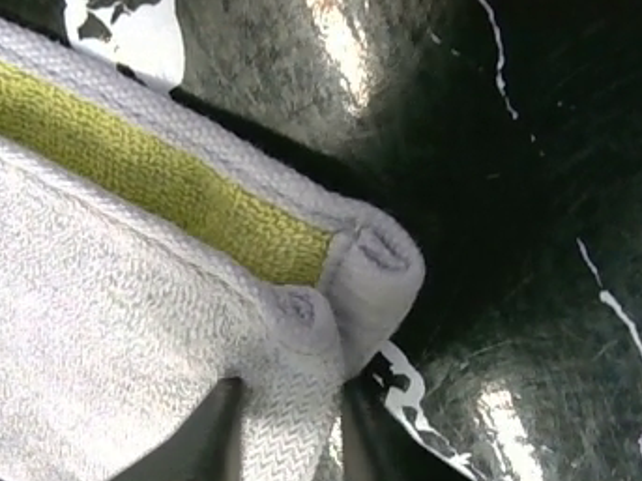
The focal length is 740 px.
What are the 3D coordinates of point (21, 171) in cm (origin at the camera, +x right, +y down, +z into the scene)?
(-5.4, -1.2, 13.2)

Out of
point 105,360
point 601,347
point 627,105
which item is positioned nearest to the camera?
point 627,105

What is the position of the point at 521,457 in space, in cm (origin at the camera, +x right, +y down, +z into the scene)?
(4.0, 4.3, 14.3)

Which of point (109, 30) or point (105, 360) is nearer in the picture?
point (109, 30)

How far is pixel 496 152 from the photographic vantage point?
4.39 inches

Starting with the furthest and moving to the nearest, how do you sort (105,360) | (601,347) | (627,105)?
1. (105,360)
2. (601,347)
3. (627,105)

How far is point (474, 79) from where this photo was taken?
0.351 ft

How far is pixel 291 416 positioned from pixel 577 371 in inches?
2.10

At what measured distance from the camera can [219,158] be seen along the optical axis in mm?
123

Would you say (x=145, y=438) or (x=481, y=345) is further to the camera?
(x=145, y=438)

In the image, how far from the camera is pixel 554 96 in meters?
0.105

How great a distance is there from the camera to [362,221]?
0.122m

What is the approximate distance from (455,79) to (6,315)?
0.107 metres

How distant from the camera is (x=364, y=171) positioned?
121mm

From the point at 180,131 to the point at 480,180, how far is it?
50 millimetres

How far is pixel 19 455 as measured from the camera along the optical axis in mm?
185

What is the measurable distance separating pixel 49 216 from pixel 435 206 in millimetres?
71

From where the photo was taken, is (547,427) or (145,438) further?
(145,438)

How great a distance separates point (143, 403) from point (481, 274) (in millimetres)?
78

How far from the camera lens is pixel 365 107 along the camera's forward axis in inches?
4.51

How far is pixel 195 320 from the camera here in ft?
0.444

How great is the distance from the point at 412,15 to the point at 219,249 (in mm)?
51

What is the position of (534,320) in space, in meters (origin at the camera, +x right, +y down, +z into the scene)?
(0.036, 0.014, 0.125)
